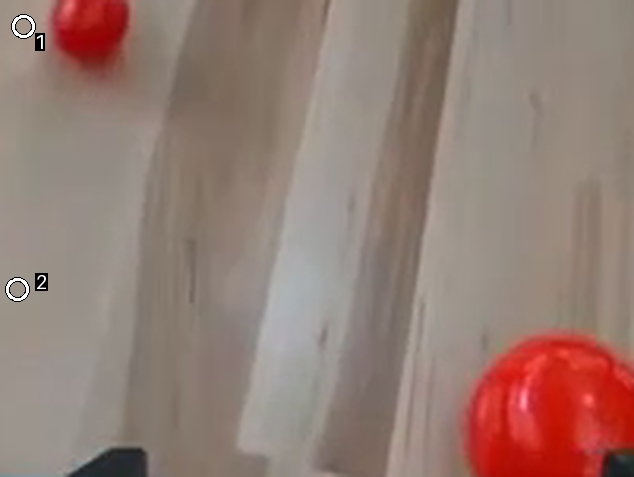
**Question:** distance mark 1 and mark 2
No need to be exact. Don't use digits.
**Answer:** Ninety millimetres

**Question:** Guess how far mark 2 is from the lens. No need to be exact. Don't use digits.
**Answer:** Two hundred ninety-seven millimetres

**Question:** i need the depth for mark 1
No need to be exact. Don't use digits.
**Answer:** Three hundred thirty-four millimetres

